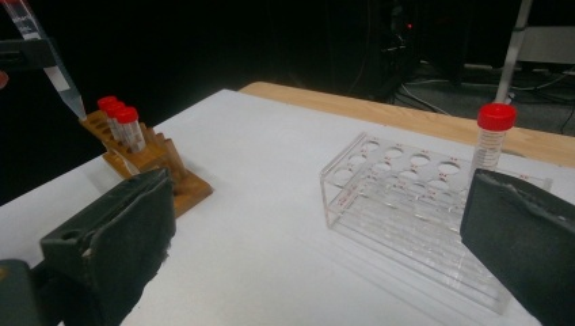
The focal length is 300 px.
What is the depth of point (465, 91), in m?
1.71
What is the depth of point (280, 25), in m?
1.55
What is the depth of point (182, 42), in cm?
121.2
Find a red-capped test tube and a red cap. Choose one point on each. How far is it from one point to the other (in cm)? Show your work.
Red-capped test tube: at (126, 114), depth ≈ 30.6 cm
Red cap: at (498, 113), depth ≈ 19.5 cm
Gap across the image ≈ 30.8 cm
Depth gap = 30.6 - 19.5 = 11.1 cm
Distance = sqrt(gap across the image^2 + depth gap^2) = sqrt(30.8^2 + 11.1^2) = 32.7 cm
